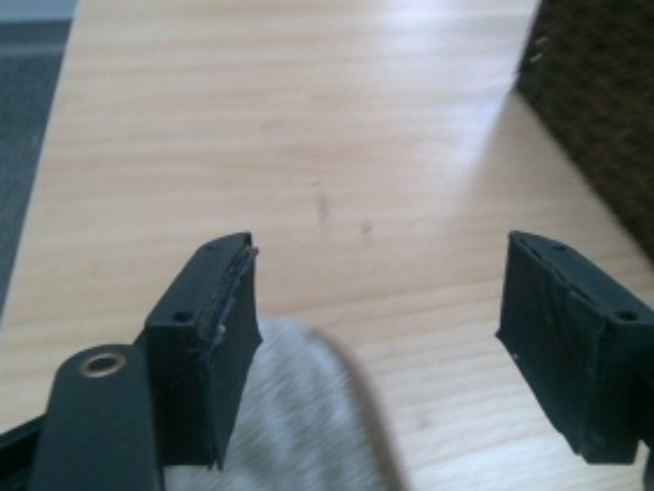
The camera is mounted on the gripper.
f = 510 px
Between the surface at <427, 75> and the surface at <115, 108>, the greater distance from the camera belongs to the surface at <427, 75>.
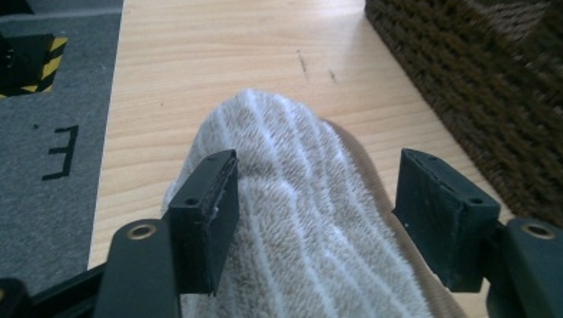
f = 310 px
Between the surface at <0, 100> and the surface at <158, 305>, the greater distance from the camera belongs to the surface at <0, 100>.
